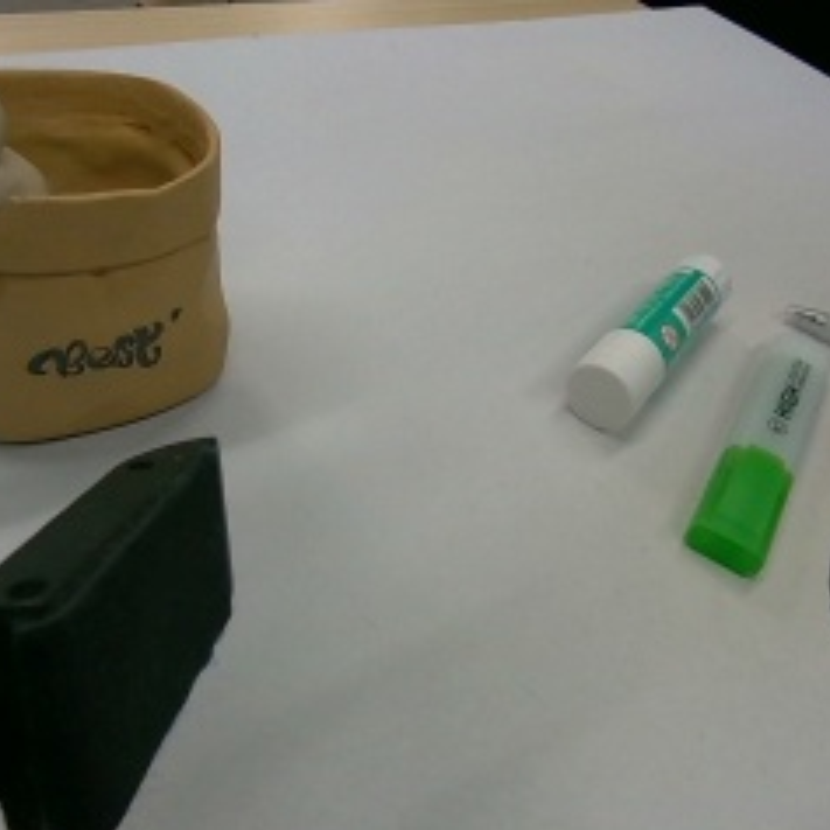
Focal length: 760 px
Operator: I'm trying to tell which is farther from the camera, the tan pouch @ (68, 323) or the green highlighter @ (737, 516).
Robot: The green highlighter.
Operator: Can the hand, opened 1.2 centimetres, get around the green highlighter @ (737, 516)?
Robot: No.
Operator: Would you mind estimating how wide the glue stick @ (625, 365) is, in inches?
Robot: Approx. 0.8 inches.
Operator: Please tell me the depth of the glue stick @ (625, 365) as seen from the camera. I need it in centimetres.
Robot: Approx. 25.2 centimetres.
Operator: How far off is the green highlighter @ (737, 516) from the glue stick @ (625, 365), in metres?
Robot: Approx. 0.060 metres.
